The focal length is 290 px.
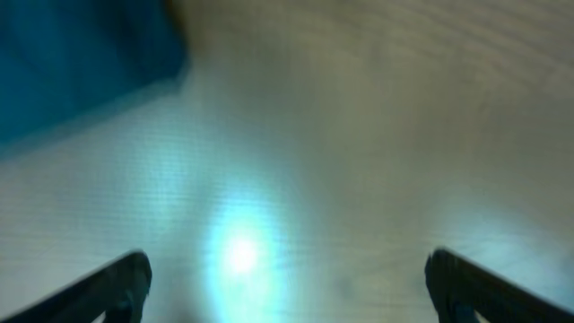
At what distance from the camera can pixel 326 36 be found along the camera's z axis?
0.711 ft

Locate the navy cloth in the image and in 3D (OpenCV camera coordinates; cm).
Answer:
(81,63), at (-12.8, -6.1, 17.7)

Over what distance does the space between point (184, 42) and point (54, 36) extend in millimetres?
72

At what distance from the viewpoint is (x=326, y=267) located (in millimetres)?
294

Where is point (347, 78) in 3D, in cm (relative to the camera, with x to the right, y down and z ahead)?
(4.6, -6.7, 23.2)

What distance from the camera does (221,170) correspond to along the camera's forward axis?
0.233m

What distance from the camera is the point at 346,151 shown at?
25.4cm

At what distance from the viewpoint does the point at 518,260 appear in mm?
370

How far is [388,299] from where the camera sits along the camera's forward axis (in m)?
0.333

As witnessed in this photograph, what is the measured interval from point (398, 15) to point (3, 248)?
344 mm

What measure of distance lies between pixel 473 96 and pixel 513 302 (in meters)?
0.257

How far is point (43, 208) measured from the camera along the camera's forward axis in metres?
0.209

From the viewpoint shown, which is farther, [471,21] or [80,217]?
[471,21]

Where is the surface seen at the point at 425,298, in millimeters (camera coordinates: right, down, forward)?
(164, 165, 350)

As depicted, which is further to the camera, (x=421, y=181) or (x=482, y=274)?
(x=421, y=181)

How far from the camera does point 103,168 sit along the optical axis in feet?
0.688

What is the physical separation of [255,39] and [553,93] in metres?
0.303

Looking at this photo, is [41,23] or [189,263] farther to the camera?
[189,263]
